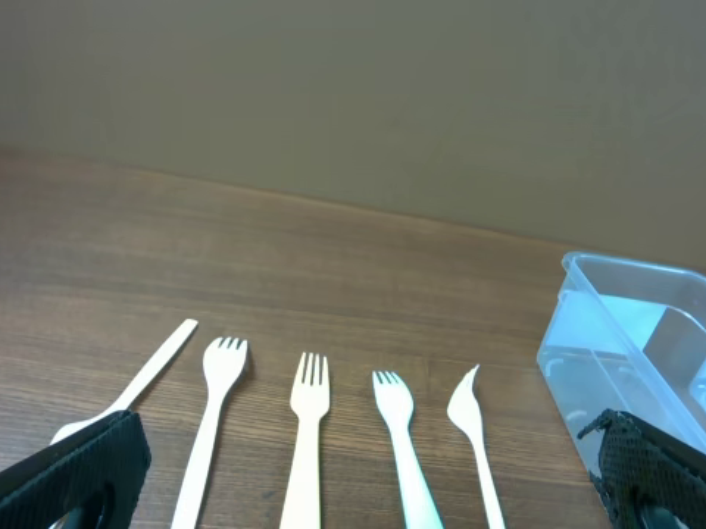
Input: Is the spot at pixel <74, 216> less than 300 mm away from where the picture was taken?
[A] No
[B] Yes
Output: [A] No
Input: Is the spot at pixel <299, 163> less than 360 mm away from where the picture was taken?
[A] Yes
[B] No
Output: [B] No
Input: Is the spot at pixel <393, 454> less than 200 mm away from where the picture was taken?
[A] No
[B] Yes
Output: [A] No
